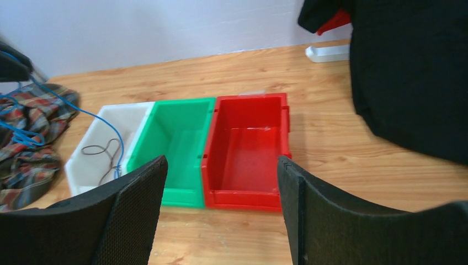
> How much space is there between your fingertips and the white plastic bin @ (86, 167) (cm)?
approx. 37.6 cm
